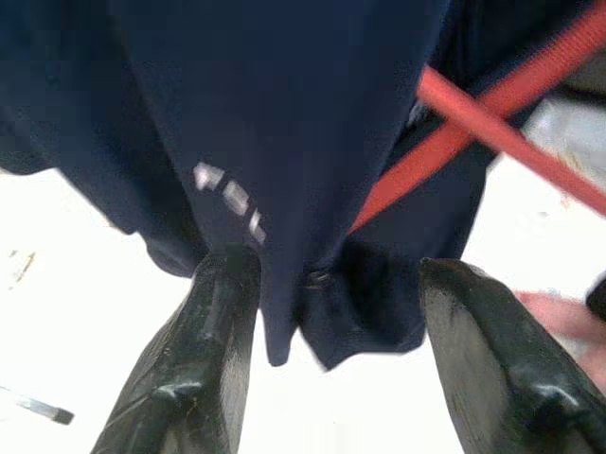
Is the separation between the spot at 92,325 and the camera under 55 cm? No
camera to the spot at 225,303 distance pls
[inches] 2.7 in
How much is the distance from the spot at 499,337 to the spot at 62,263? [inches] 39.7 in
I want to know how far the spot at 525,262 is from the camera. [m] 0.889 m
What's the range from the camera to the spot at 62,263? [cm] 87.7 cm
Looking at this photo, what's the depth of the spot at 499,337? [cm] 6.4 cm
